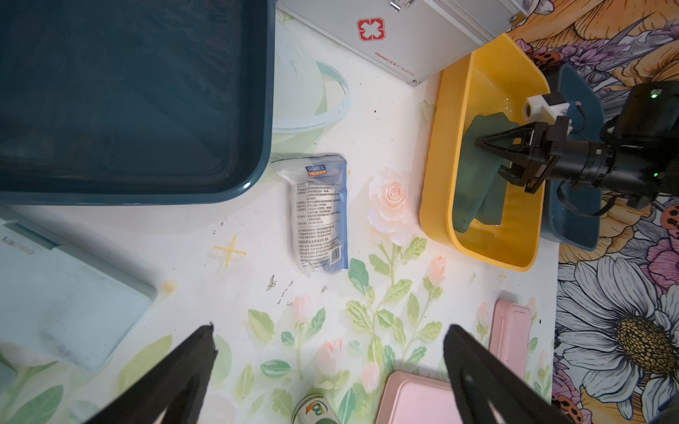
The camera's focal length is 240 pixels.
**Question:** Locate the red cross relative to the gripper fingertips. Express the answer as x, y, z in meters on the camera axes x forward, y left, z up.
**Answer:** (0.203, -0.049, 0.257)

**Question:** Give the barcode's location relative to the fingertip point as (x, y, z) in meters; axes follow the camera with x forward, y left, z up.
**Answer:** (0.198, -0.004, -0.006)

